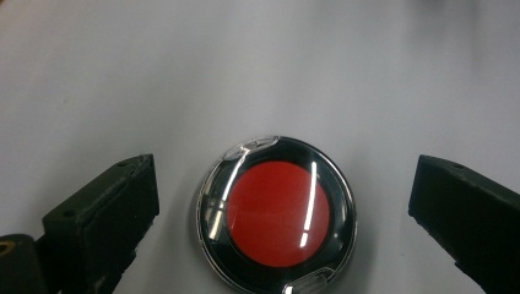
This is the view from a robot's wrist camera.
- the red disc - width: 40 millimetres
